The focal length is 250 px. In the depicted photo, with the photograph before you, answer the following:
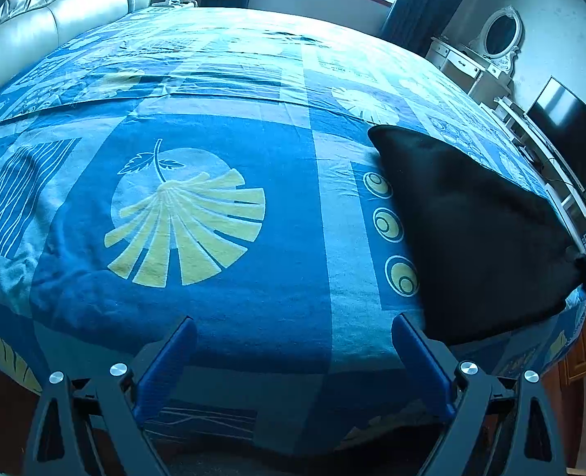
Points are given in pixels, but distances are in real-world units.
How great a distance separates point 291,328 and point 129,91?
0.381 meters

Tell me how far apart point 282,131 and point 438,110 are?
47.5cm

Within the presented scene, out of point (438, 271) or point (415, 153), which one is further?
point (415, 153)

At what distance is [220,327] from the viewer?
0.137 metres

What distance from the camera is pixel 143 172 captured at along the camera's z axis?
18.6cm

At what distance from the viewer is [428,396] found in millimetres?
69

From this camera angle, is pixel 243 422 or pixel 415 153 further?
pixel 415 153

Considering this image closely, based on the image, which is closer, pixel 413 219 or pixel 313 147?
pixel 413 219

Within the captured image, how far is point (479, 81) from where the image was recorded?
1.465m

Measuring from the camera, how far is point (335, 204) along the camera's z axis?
0.696 ft

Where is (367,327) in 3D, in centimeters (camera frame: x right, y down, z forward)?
(5.1, 6.0, 15.9)

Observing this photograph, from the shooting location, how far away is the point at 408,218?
213 mm

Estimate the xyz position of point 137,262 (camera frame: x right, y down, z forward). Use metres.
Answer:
(-0.102, 0.015, 0.143)

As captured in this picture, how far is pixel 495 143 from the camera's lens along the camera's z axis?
0.533m

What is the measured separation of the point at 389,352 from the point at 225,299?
0.115 meters

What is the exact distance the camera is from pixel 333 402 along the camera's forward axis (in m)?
0.154

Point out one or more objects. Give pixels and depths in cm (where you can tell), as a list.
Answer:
- black pants (474,236): 18.4 cm
- television (574,133)
- blue patterned bed (220,293): 14.8 cm

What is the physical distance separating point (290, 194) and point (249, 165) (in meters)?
0.047
